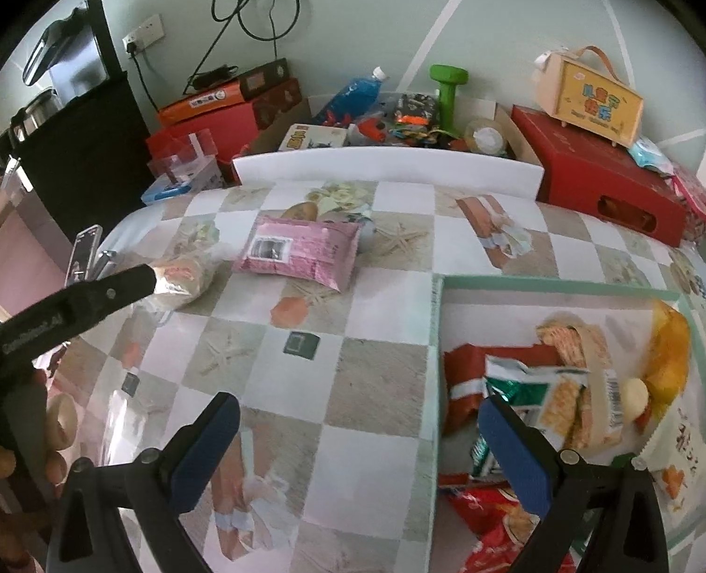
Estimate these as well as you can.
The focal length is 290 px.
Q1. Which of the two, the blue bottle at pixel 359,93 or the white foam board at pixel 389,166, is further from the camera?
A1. The blue bottle

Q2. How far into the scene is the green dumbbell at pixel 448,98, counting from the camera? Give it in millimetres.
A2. 445 mm

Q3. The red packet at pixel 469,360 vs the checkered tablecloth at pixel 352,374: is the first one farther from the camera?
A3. No

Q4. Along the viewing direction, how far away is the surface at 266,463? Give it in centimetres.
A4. 15.5 cm

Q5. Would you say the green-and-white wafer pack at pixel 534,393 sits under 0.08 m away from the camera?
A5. No

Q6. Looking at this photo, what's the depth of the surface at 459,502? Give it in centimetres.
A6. 10.9 cm

